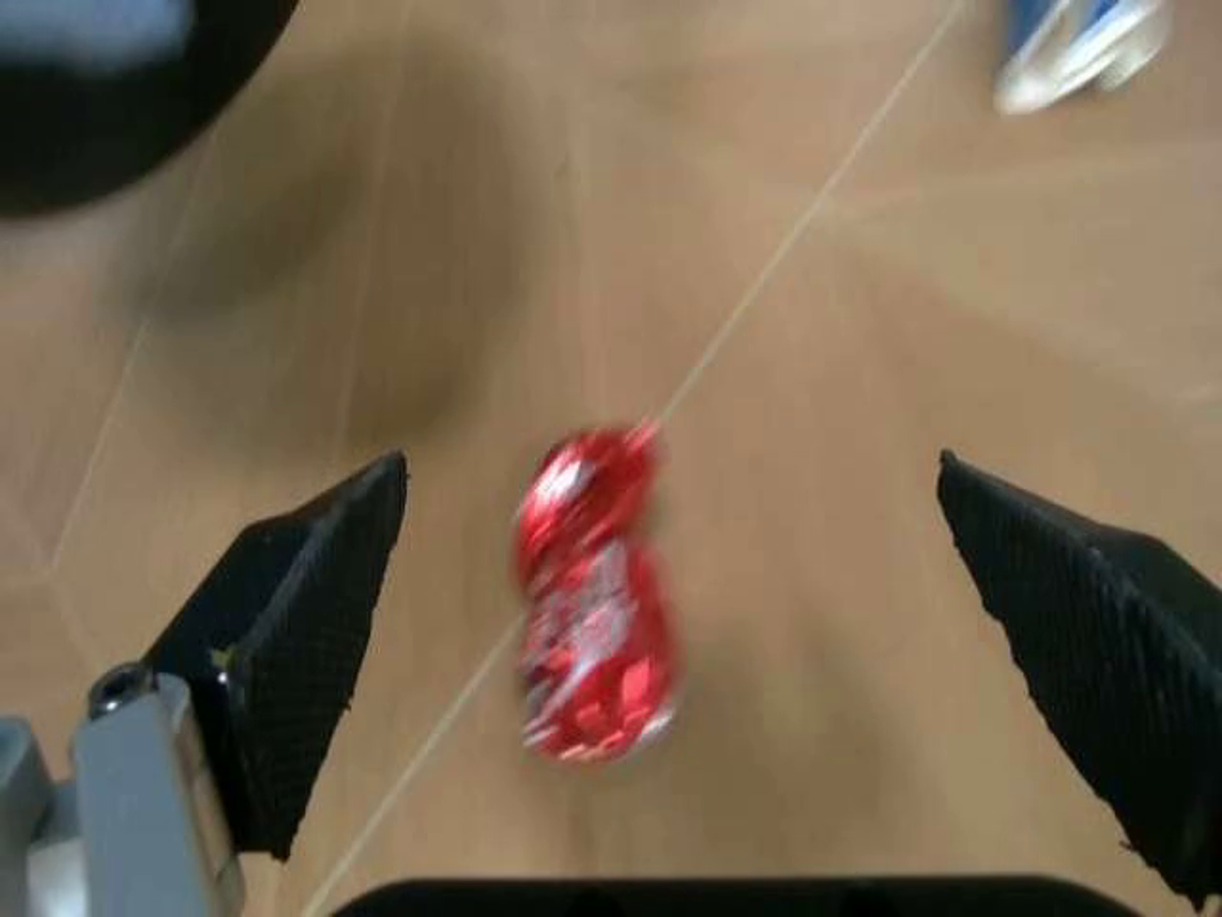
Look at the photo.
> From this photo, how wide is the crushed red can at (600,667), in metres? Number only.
0.053
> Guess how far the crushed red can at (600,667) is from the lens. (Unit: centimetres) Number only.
22.7
